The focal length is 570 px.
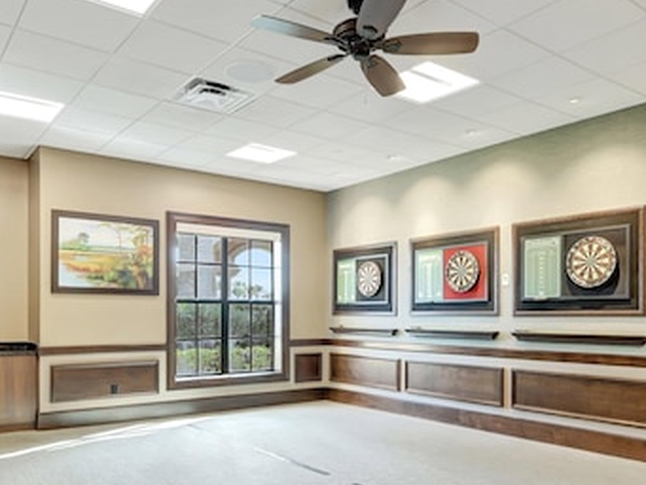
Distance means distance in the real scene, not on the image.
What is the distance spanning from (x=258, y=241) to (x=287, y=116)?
3.09m

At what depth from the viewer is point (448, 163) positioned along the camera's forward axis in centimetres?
724

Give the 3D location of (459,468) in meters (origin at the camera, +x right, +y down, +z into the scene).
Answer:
(1.16, 1.94, 4.68)

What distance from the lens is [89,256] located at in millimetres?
6771

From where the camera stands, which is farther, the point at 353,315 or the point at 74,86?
the point at 353,315

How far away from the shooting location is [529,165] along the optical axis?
6.34 meters

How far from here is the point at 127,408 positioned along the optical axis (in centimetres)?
677

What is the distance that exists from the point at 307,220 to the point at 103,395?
3935mm

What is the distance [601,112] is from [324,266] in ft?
14.7

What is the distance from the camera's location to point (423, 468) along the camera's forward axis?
4.67 meters

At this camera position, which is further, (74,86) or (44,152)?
(44,152)

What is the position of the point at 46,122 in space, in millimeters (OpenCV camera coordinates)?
(-2790, -1187, 5821)

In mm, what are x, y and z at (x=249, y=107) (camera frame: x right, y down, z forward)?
(-694, -1236, 5434)

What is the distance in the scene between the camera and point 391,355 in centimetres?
756

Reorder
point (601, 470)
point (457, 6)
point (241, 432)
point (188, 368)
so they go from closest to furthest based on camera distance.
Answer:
point (457, 6) < point (601, 470) < point (241, 432) < point (188, 368)

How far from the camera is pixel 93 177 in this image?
696 centimetres

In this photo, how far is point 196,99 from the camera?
5.22m

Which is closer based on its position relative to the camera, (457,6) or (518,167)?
(457,6)

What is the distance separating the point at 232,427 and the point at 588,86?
4968 mm

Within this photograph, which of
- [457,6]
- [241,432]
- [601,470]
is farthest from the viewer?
[241,432]

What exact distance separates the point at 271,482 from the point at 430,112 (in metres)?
3.65

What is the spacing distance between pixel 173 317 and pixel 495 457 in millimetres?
4328

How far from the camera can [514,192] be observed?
6.46 m
